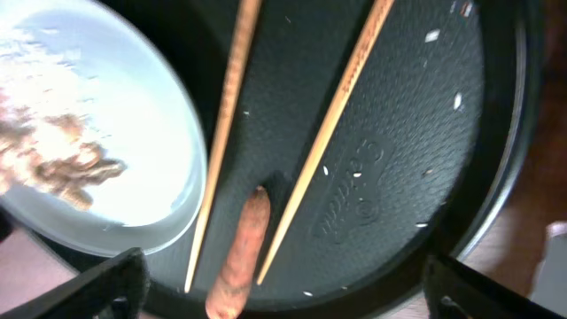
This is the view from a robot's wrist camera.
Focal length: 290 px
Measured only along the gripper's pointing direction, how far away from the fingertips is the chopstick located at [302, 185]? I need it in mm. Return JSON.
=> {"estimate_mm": 97}
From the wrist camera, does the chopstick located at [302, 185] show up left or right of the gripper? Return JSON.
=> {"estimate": "right"}
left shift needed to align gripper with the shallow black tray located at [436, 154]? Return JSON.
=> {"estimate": false}
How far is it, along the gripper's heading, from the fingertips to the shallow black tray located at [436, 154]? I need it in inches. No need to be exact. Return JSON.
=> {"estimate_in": 3}
